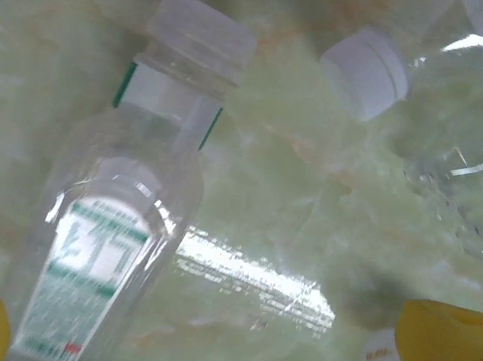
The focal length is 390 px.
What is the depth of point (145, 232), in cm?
14.2
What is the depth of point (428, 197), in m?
0.20
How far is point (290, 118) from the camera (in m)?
0.19
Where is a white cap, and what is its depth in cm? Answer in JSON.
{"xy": [365, 73], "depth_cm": 14.0}
